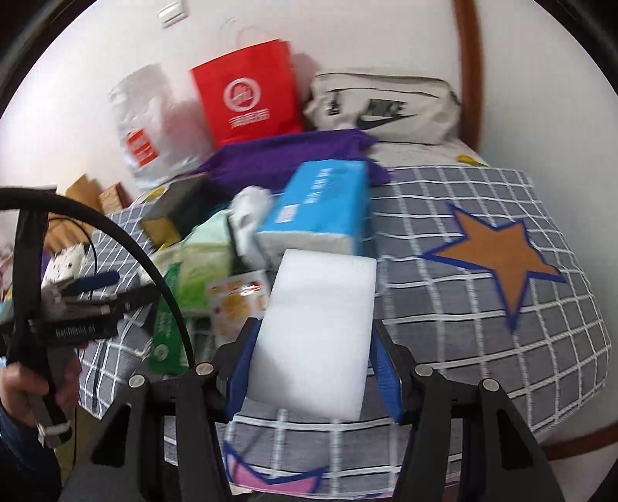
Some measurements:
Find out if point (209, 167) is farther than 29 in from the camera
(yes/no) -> No.
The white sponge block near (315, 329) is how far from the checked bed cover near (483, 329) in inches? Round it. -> They're about 6 in apart.
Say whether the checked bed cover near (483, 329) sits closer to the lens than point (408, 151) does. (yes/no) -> Yes.
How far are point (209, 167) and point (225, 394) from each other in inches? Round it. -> Close to 19 in.
